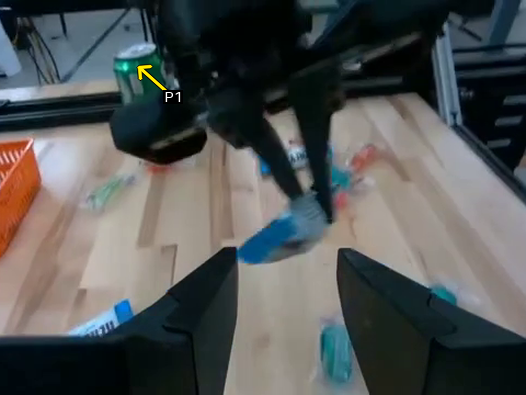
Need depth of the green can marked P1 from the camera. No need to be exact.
0.43 metres.
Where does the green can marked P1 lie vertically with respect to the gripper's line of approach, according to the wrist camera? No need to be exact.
0.06 metres up.
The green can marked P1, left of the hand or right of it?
Left.
